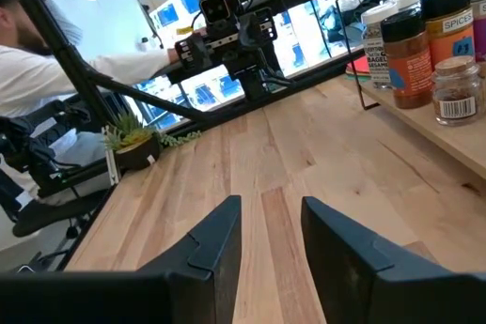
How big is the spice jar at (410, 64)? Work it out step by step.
Real span ≈ 10.9 cm
Edge pixels: (400, 12), (418, 106)
Span in pixels = √((418 - 400)² + (106 - 12)²) = 96 px
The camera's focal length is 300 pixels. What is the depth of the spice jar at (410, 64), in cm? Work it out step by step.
Distance from the camera = focal length × real span / span in pixels = 300 × 10.9 / 96 = 34.1 cm
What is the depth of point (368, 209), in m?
0.314
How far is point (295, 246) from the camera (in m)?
0.313
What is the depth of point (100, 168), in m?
0.815
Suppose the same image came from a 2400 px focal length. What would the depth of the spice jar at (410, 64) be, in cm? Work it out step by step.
Distance from the camera = focal length × real span / span in pixels = 2400 × 10.9 / 96 = 272.5 cm
